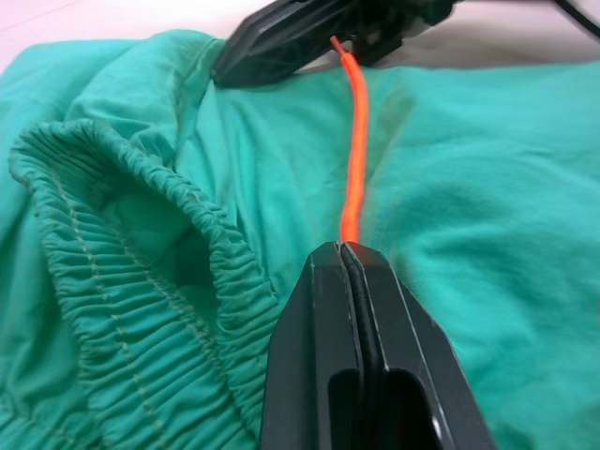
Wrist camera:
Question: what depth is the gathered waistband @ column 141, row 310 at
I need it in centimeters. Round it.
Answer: Approx. 8 cm

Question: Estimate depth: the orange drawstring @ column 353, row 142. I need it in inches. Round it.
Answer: Approx. 5 in

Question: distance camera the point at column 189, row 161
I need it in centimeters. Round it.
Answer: Approx. 12 cm

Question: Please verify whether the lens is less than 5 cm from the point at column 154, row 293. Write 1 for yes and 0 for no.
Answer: 0

